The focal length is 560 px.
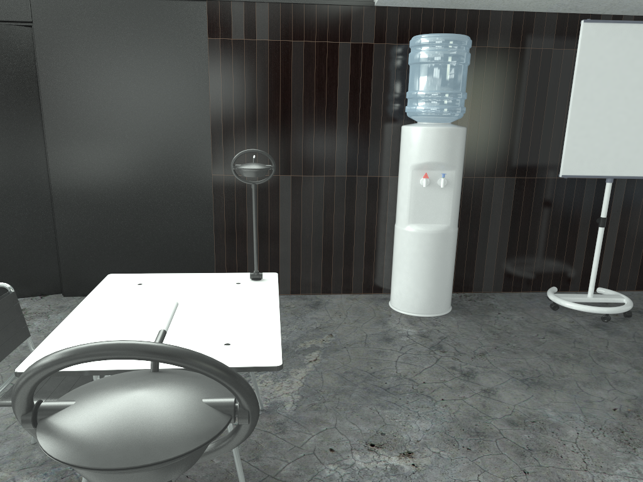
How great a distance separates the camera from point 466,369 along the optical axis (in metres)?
2.98

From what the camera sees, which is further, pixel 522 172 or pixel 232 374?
pixel 522 172

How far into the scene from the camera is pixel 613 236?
165 inches

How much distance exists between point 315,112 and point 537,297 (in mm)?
2128

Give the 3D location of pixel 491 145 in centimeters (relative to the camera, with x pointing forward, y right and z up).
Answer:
(393, 120, 68)

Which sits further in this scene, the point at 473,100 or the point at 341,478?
the point at 473,100

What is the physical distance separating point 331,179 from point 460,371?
1609 millimetres

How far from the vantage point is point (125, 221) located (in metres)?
3.86

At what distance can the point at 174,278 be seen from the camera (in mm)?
2259

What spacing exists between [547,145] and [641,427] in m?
2.14

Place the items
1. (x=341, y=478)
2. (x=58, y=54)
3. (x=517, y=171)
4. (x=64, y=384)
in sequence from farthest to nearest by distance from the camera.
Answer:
(x=517, y=171) → (x=58, y=54) → (x=341, y=478) → (x=64, y=384)

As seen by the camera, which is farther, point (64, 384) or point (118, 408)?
point (64, 384)

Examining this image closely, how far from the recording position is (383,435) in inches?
93.2

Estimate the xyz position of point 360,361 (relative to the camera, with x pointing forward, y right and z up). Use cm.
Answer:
(304, 21, -66)

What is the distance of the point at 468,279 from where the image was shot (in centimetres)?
419

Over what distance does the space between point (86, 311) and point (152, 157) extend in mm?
2075

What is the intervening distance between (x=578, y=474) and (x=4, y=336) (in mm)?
2169

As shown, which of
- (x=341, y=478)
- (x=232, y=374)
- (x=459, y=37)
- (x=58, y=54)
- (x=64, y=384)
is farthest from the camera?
(x=58, y=54)

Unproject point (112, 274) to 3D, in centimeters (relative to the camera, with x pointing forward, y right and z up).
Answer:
(229, -86, -14)

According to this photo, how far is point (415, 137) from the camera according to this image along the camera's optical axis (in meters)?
3.45

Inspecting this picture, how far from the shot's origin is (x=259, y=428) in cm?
240

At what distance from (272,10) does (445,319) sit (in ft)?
7.58

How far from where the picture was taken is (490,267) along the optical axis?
418cm
